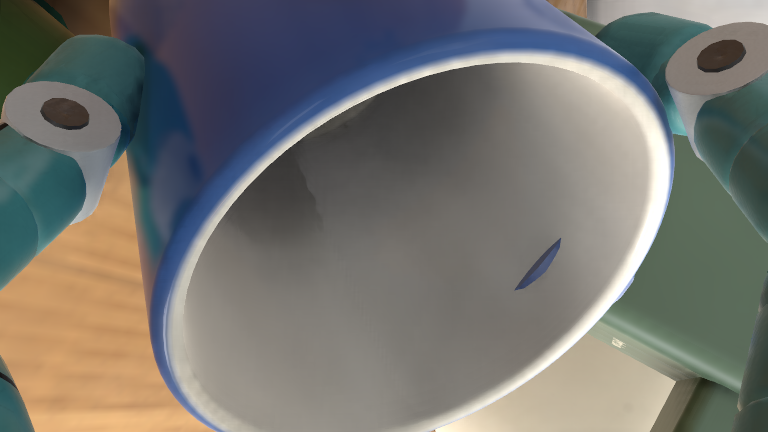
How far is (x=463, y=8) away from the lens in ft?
0.246

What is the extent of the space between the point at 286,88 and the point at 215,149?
0.010 m

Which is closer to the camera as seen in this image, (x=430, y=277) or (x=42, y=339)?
(x=430, y=277)

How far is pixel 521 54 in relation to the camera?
7.3cm

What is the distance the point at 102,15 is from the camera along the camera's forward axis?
6.11 inches

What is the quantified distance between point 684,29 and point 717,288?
21.5 centimetres

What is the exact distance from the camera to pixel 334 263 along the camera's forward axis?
0.148 m

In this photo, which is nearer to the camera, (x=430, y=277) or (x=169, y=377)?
(x=169, y=377)

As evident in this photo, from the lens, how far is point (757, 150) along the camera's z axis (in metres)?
0.072

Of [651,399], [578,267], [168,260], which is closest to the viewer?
[168,260]

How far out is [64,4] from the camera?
14.6cm

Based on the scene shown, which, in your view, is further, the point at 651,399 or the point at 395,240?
the point at 651,399

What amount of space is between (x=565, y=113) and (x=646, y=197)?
22 millimetres

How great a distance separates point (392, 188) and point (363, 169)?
0.012 m

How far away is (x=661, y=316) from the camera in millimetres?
277

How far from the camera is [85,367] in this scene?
205mm

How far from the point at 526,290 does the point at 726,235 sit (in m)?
0.188

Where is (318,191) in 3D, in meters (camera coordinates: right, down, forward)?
(-0.016, -0.006, 0.166)

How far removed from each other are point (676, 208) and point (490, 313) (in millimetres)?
187

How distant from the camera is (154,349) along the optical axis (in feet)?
0.273

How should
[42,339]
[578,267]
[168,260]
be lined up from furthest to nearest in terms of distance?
1. [42,339]
2. [578,267]
3. [168,260]

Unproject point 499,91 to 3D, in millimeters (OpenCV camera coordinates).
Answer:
(24, -26, 138)

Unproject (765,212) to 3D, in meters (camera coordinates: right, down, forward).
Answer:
(0.040, 0.000, 0.070)
